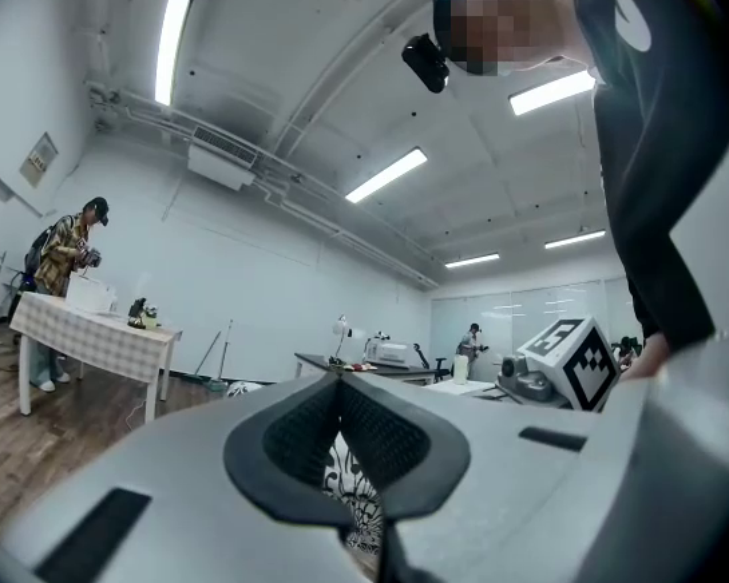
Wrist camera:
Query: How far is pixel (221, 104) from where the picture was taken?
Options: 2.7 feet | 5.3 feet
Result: 5.3 feet
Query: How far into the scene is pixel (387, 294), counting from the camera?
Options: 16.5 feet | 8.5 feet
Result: 16.5 feet
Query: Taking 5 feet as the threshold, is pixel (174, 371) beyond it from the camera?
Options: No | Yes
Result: Yes
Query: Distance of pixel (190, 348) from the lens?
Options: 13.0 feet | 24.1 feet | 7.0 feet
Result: 7.0 feet
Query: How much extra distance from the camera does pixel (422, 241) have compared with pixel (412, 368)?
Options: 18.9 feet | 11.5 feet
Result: 11.5 feet
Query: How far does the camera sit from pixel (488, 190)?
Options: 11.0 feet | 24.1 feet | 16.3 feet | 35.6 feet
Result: 11.0 feet
